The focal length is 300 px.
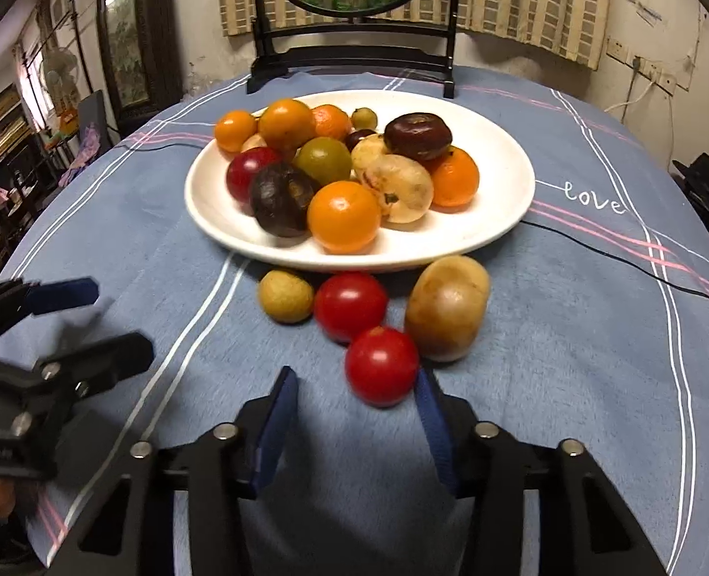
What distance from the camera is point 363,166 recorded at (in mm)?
181

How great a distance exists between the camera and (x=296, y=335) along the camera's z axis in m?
0.142

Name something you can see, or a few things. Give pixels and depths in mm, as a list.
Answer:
- desk (581, 369): 119 mm
- large tan fruit (447, 307): 105 mm
- tomato (350, 306): 125 mm
- dark wooden stand (352, 59): 421 mm
- white plate (484, 211): 179 mm
- small tan fruit (285, 295): 135 mm

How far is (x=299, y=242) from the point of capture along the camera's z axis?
0.564 feet

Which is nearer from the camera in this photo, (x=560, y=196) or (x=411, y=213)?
(x=411, y=213)

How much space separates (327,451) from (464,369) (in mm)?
70

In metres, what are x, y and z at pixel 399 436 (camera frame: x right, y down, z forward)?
(0.018, 0.060, 0.111)

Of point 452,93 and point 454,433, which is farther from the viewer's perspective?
point 452,93

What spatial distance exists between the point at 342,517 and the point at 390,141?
186 mm

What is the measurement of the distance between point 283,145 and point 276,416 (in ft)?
0.531

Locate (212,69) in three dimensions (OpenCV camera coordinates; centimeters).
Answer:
(-70.6, -109.8, 109.3)

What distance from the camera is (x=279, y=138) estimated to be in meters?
0.173

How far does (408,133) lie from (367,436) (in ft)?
0.504

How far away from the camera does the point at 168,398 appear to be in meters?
0.122

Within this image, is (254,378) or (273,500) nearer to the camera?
(273,500)

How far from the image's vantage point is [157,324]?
14.7 cm

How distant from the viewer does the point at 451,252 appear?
128mm

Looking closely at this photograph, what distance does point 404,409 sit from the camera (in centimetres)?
11.9
